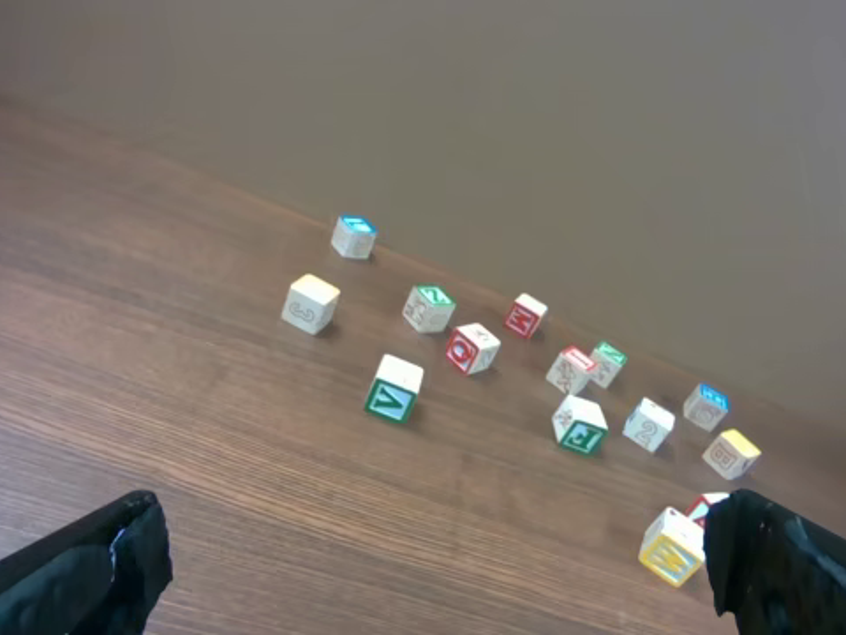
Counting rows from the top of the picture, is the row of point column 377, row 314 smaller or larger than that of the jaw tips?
Smaller.
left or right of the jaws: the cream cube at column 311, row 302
Left.
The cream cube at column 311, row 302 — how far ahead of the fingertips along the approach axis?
31.6 centimetres.
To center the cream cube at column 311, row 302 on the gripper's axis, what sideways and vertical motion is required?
Left by 10.0 centimetres and down by 10.3 centimetres.
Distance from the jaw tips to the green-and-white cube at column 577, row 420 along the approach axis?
28.6 centimetres.
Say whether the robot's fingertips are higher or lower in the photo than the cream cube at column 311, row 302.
Lower.
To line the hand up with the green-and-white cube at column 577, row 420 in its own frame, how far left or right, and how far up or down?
Right by 9.9 centimetres and down by 18.8 centimetres.
